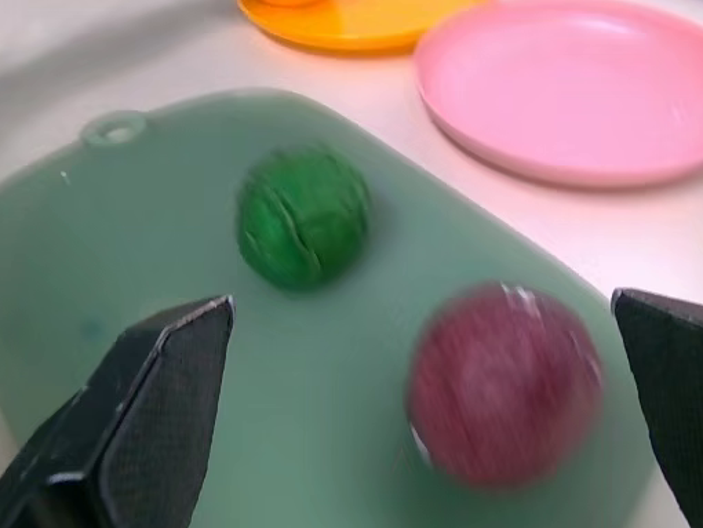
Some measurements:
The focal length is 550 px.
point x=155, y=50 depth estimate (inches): 15.8
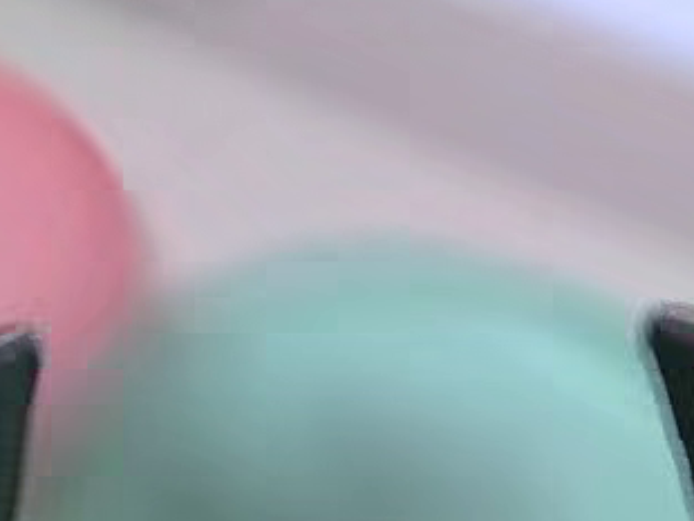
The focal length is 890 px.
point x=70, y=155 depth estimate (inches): 10.0
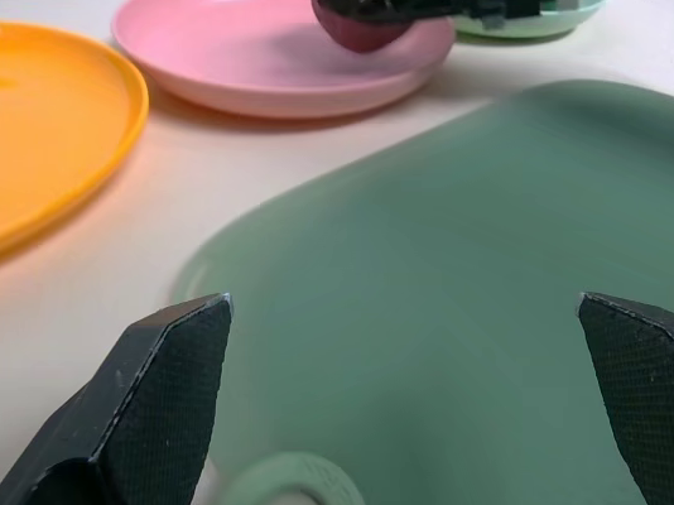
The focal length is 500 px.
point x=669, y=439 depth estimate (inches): 2.7
